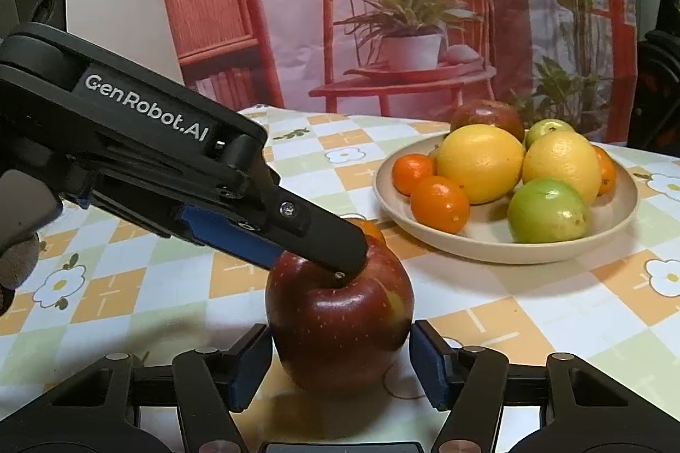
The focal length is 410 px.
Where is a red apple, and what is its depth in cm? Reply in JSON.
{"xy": [336, 335], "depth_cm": 12.3}
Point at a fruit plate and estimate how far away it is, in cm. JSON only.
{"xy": [609, 210], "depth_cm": 24.7}
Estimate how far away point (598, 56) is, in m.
0.896
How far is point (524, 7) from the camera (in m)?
0.829
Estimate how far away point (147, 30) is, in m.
1.028
